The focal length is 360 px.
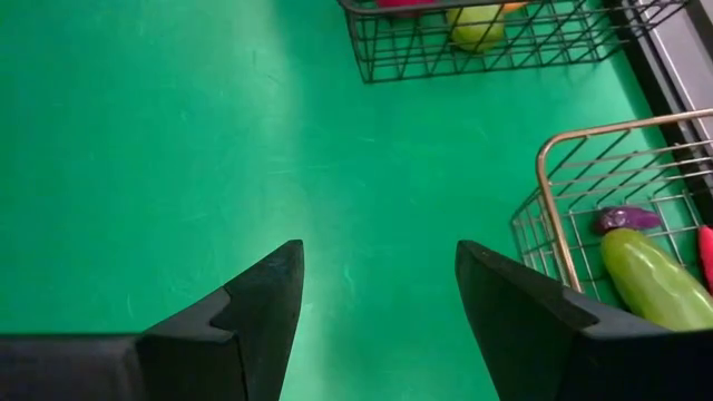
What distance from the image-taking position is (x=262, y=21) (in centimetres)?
37.9

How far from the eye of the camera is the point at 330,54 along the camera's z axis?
366 millimetres

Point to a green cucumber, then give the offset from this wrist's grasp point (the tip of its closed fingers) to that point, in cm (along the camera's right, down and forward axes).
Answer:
(653,277), offset (20.0, 3.8, 14.4)

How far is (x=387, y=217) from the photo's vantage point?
12.45 inches

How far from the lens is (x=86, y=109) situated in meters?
0.355

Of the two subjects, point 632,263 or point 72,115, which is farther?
point 72,115

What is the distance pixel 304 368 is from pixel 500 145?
0.842ft

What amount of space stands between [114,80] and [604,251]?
18.67 inches

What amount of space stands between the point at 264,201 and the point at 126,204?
12.7 centimetres

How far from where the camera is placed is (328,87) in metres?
0.356

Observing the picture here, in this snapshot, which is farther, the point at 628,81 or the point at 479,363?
the point at 628,81

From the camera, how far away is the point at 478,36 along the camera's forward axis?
0.329 m

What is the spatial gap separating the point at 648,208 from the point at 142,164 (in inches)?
18.03

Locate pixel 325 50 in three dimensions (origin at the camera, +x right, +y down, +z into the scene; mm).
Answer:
(-30, -150, 367)

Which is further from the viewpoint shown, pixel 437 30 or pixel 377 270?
pixel 437 30

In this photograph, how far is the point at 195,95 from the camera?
35.7cm

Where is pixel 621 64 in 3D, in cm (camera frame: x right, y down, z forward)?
(26.3, -13.3, 35.4)

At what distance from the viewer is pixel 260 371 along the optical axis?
6.7 cm
